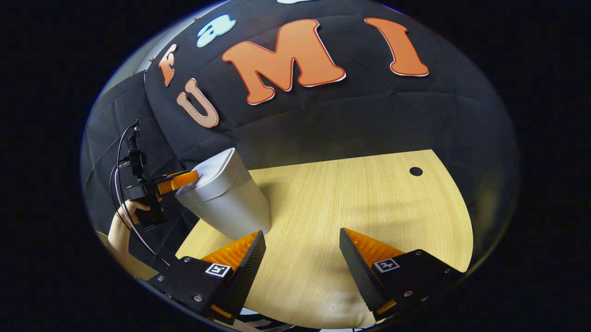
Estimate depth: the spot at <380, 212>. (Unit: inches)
Around 16.3 inches.

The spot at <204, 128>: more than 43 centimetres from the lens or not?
Yes.

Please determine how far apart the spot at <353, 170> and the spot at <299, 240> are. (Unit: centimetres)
Around 39.9 centimetres.

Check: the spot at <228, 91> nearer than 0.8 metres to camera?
Yes.

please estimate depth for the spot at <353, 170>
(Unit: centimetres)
Around 62.7 centimetres.

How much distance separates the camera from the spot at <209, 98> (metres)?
Around 0.513 metres.

